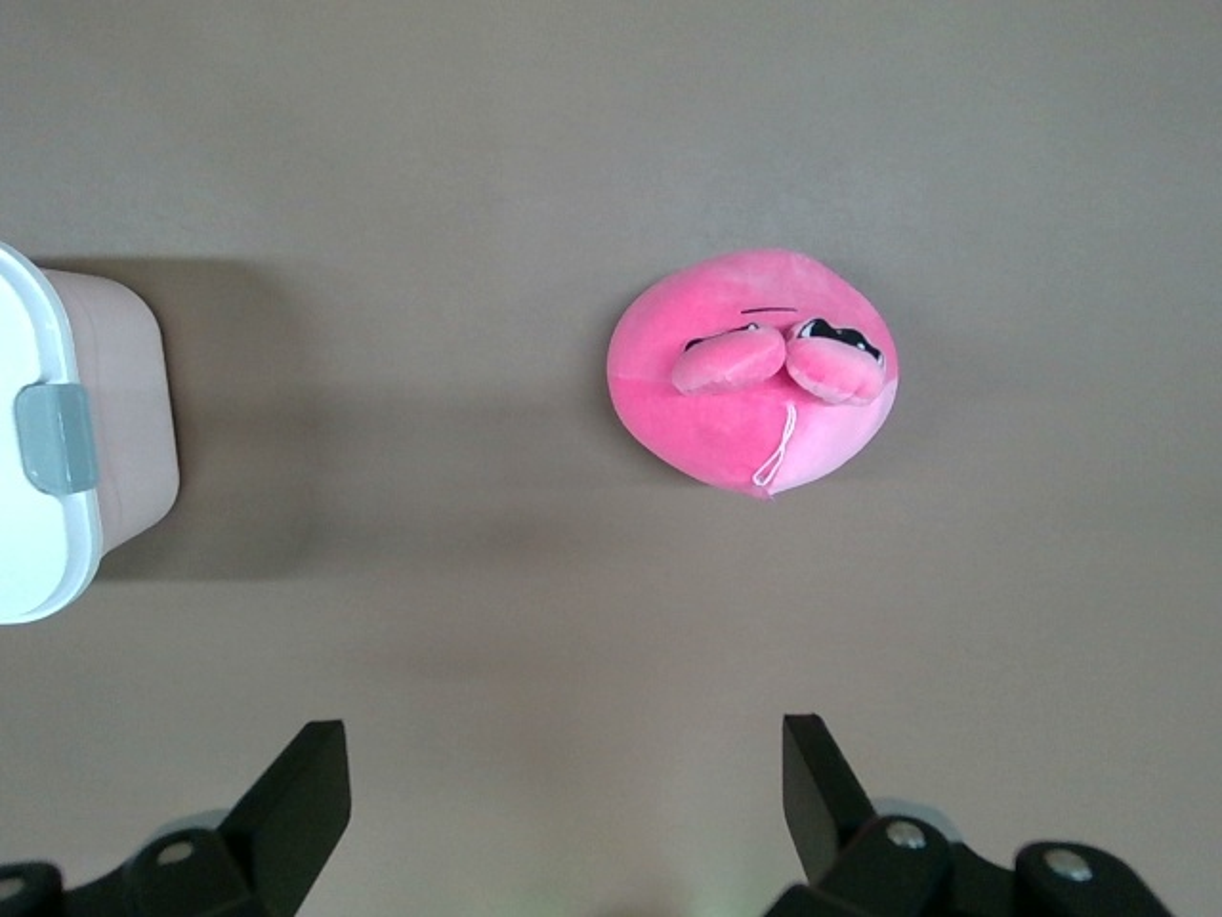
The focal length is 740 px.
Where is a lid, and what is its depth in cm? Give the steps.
Pixel: (48, 453)
Opposite edges: (50, 285), (50, 614)
Apparent span = 614 - 285 = 329 px
Physical span ~ 19.9 cm
Distance = focal length * physical span / apparent span = 740 * 19.9 / 329 = 44.8 cm
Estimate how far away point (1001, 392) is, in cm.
55.4
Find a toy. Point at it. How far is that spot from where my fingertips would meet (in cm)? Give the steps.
Where the fingertips would meet: pixel (567, 730), depth ~ 16.4 cm
Toy: pixel (753, 367), depth ~ 38.0 cm
Forward = object depth - fingertip depth = 38.0 - 16.4 = 21.6 cm
Right of the fingertips ~ 8.1 cm
Down from the fingertips ~ -10.8 cm
Distance = sqrt(forward**2 + right**2 + down**2) = sqrt(21.6**2 + 8.1**2 + (-10.8)**2) = 25.5 cm
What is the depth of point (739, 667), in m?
0.605
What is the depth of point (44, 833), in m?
0.656
